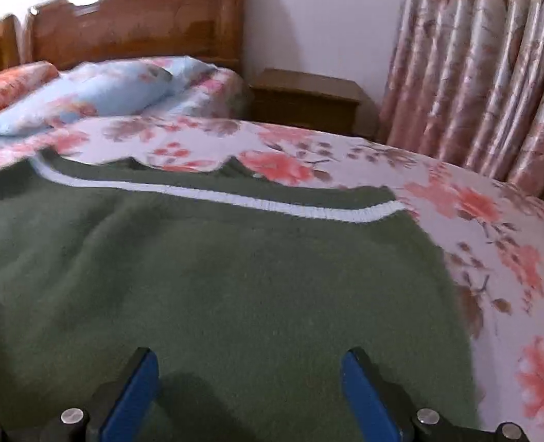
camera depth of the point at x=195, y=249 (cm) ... 17.6
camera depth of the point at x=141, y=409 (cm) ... 8.0
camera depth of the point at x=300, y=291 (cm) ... 15.8
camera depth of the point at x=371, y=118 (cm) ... 158.9
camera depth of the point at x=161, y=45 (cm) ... 140.9
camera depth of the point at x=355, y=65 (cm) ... 144.7
